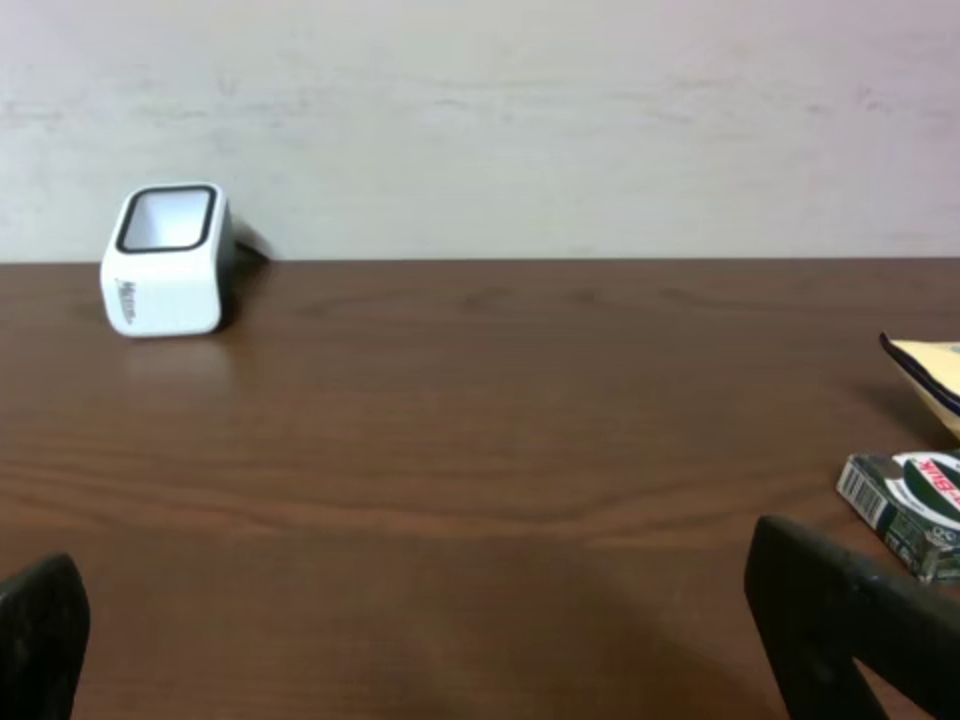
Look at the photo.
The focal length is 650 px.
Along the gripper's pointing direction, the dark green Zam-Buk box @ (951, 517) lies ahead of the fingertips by 159 mm.
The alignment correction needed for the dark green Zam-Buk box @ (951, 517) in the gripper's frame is 244 mm to the right and 111 mm down.
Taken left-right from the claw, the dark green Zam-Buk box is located 244 mm to the right.
